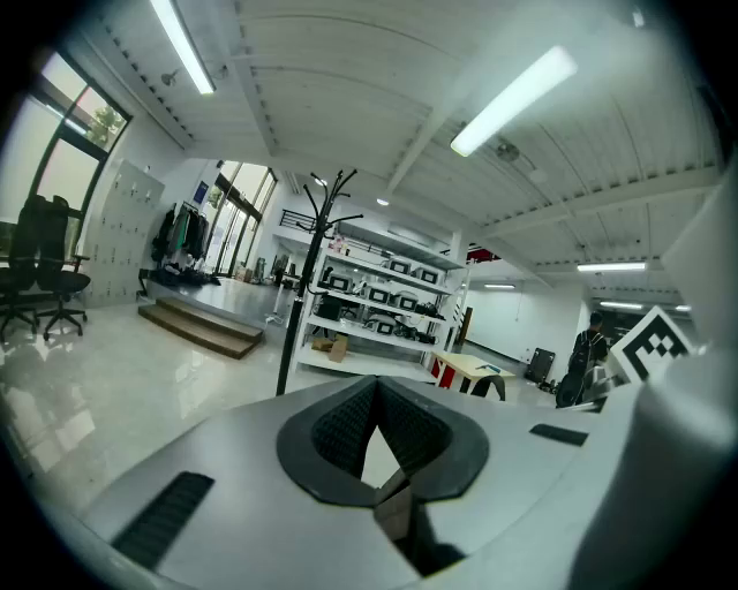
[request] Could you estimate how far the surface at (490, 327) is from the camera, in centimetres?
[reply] About 529 centimetres.
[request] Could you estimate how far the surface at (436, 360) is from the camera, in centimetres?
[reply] About 244 centimetres.
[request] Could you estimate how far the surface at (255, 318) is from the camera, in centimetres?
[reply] About 225 centimetres.
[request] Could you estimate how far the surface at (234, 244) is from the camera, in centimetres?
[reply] About 489 centimetres.
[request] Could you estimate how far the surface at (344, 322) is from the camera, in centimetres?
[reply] About 222 centimetres.
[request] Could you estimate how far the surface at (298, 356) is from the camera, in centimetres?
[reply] About 179 centimetres.
